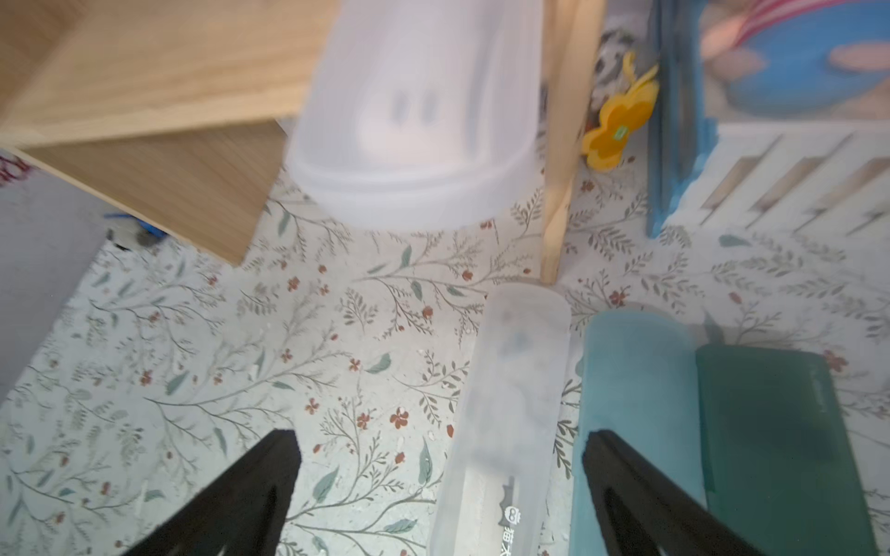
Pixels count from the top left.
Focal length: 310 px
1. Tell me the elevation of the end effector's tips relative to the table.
Approx. 18.3 cm.
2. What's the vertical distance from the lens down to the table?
Approx. 28.7 cm.
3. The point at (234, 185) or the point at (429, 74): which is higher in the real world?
The point at (429, 74).
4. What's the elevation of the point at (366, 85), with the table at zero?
Approx. 23.2 cm.
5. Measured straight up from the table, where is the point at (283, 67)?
Approx. 21.3 cm.
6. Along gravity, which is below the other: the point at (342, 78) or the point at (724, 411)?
The point at (724, 411).
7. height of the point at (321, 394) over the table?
Approx. 0.0 cm.
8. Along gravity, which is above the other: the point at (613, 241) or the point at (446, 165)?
The point at (446, 165).
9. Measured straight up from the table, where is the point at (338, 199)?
Approx. 22.6 cm.
